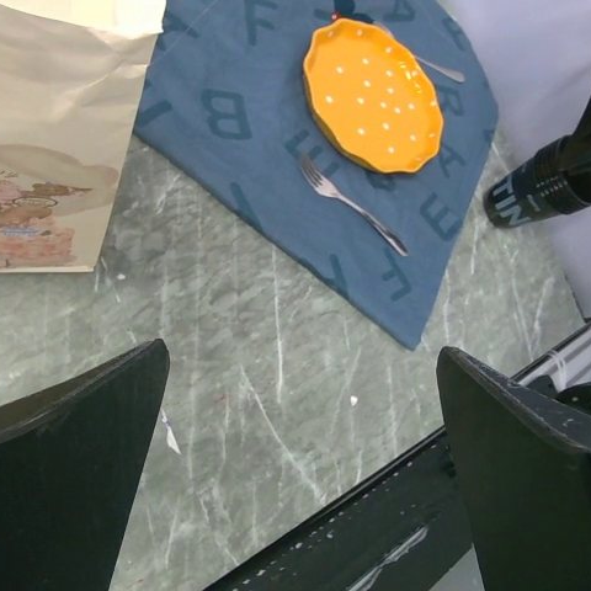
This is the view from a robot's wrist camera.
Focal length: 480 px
Please find the distance between the bag located at column 35, row 89 and the gripper's fingertips. Report lengths in metres. Round it. Leave out the unit.
Answer:
0.13
